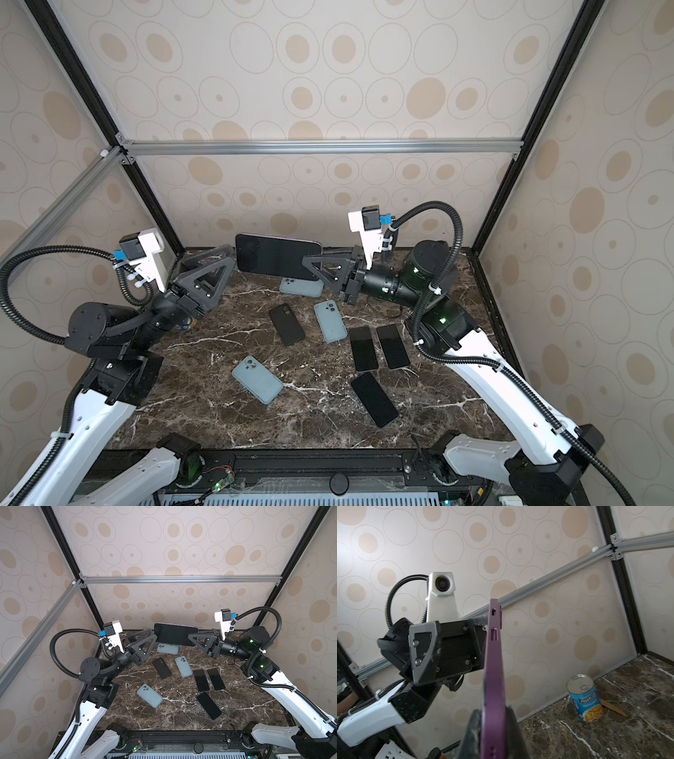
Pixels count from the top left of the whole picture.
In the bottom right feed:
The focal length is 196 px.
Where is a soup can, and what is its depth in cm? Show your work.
Location: (584, 697)
Edge pixels: (572, 703), (597, 693)
Size in the image = √((597 − 572)² + (703 − 693)²) = 27 px
Actual size ≈ 8.0 cm
Distance from the camera = focal length × actual size ÷ size in the image = 196 × 8.0 ÷ 27 = 58.1 cm
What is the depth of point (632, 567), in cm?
71.0
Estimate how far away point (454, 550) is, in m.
0.661
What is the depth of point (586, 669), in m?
0.819
